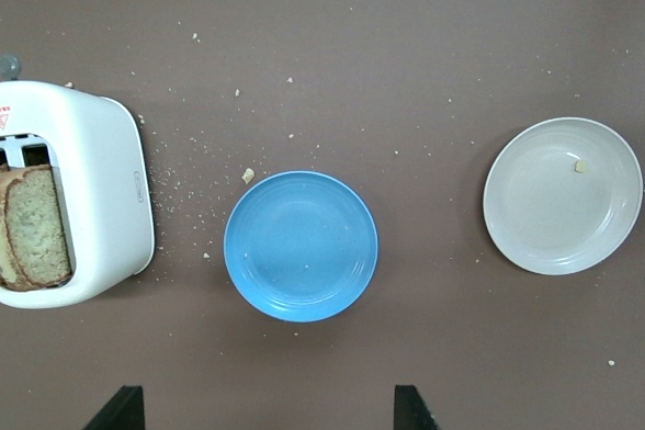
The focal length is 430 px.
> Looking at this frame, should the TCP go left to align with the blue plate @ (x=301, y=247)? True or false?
false
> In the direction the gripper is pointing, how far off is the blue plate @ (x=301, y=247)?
That'd be 40.4cm.
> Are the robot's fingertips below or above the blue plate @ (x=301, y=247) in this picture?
In the picture, the robot's fingertips are below the blue plate @ (x=301, y=247).
